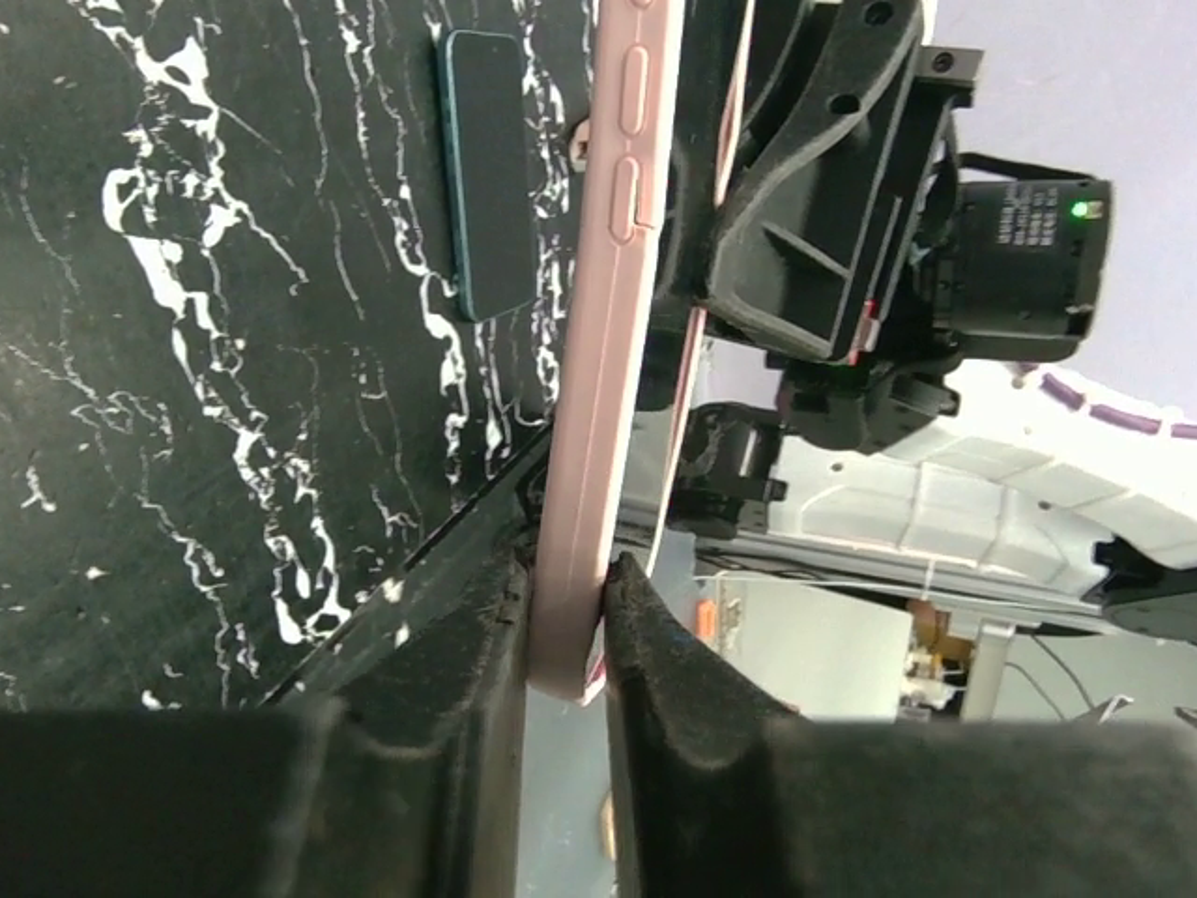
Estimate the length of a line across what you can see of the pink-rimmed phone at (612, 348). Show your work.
True size ≈ 1.1 cm
Edges: (566, 343), (640, 351)
Apparent size = √((640 - 566)² + (351 - 343)²) = 74 px
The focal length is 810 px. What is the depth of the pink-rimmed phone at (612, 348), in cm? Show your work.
Depth = focal length · true size / apparent size = 810 · 1.1 / 74 = 12.0 cm
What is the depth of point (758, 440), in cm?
52.1
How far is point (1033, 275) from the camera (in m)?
0.292
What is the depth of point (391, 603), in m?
0.421
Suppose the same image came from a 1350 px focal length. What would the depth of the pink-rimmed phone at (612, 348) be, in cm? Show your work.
Depth = focal length · true size / apparent size = 1350 · 1.1 / 74 = 20.1 cm
